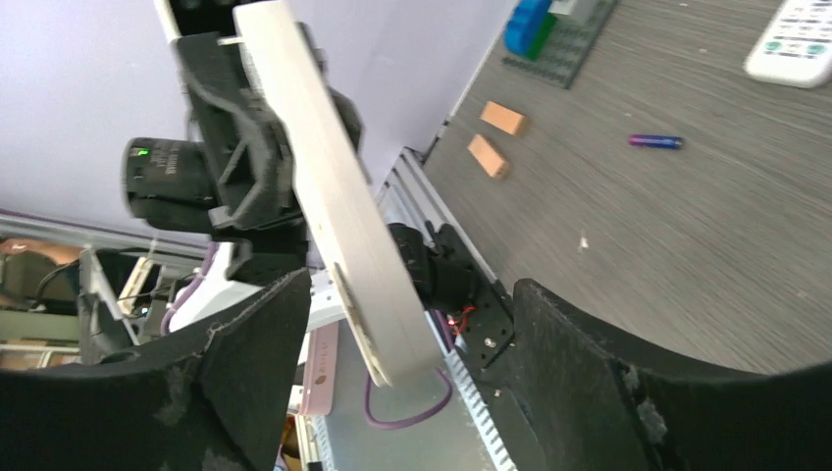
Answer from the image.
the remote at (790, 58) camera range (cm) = 28.0
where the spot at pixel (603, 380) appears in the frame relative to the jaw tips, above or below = below
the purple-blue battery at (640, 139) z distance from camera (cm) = 37.3
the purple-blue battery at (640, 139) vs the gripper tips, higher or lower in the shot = higher
